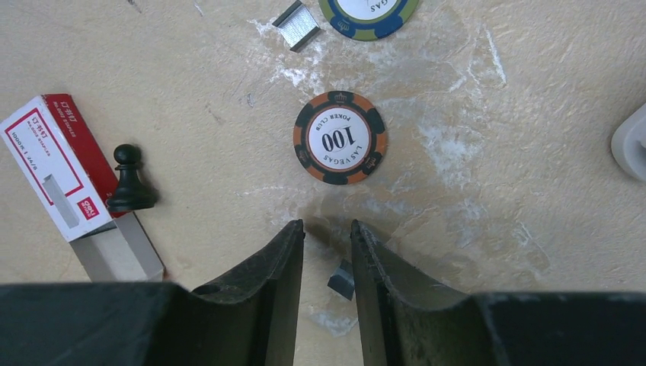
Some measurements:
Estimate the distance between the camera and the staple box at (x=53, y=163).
~0.162 m
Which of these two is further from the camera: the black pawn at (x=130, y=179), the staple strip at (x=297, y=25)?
The black pawn
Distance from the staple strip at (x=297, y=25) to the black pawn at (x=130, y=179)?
~0.108 m
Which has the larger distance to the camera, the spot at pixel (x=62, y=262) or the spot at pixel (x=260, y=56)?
The spot at pixel (x=62, y=262)
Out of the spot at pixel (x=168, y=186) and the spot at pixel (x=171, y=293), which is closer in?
The spot at pixel (x=171, y=293)
